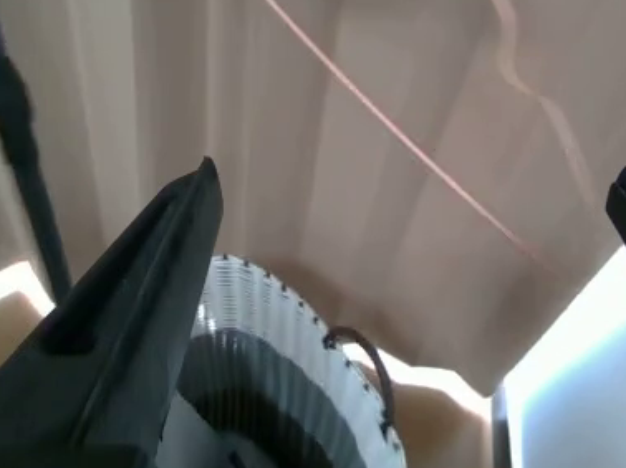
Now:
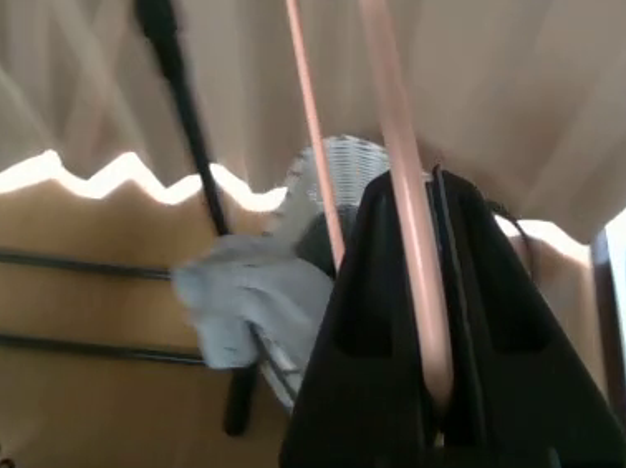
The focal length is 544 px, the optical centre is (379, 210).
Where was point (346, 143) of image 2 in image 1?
[229, 262]
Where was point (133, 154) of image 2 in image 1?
[26, 264]
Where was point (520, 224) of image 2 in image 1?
[421, 371]
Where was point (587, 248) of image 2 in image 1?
[488, 401]
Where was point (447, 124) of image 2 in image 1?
[348, 261]
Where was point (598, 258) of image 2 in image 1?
[498, 413]
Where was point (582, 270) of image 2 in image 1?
[482, 425]
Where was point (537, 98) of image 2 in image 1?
[433, 242]
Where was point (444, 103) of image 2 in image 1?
[344, 239]
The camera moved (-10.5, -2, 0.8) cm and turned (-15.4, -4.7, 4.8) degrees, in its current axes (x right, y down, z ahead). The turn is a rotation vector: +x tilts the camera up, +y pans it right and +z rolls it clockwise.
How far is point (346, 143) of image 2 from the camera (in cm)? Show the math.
Same point in image 1: (229, 262)
Lens distortion: small
Without the rotation = (229, 262) rotated by (15.4, 4.7, -4.8) degrees = (274, 126)
Disparity in x = 274 - 346 = -72 px
Pixels from centre = 274 - 379 = -105 px
Depth = (focal length * move right - pixels from centre * move ahead) / disparity = (544 * (-10.5) - (-105) * 0.8) / (-72) = (-5712 - (-84)) / (-72) = -5628 / (-72) = 78.2 cm
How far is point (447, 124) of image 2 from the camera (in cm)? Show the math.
Same point in image 1: (348, 261)
Lens distortion: small
Without the rotation = (348, 261) rotated by (15.4, 4.7, -4.8) degrees = (391, 114)
Disparity in x = 391 - 447 = -56 px
Pixels from centre = 391 - 379 = 12 px
Depth = (focal length * move right - pixels from centre * move ahead) / disparity = (544 * (-10.5) - 12 * 0.8) / (-56) = (-5712 - 9.6) / (-56) = -5721.6 / (-56) = 102.2 cm
